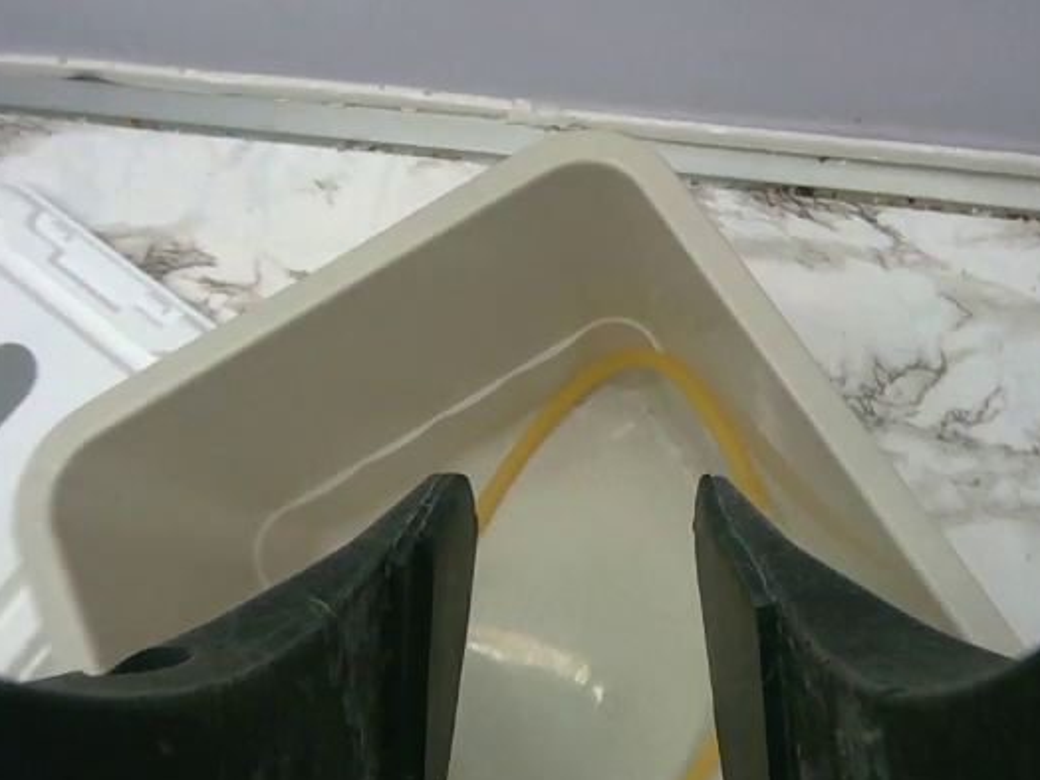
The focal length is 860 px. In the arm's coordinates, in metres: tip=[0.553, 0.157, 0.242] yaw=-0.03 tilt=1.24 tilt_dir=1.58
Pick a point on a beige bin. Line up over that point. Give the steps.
Beige bin: at (376, 380)
Going straight down, the gripper lands at: (660, 622)
Error right in the image: about -0.095 m
Error up in the image: about 0.077 m
Image right, in the arm's axes = (cos(yaw), sin(yaw)) = (cos(-0.03), sin(-0.03)) = (1.000, -0.030)
Image up, in the arm's axes = (-sin(yaw), cos(yaw)) = (0.030, 1.000)
Move = error right * image right + error up * image up = -0.095 * (1.000, -0.030) + 0.077 * (0.030, 1.000) = (-0.093, 0.080) m
Target = tip + move = (0.553, 0.157) + (-0.093, 0.080) = (0.460, 0.237) m
Distance to move = sqrt((-0.093)^2 + 0.080^2) = 0.123 m
Already lined up (within 0.02 m)? 0.123 >= 0.02, so no
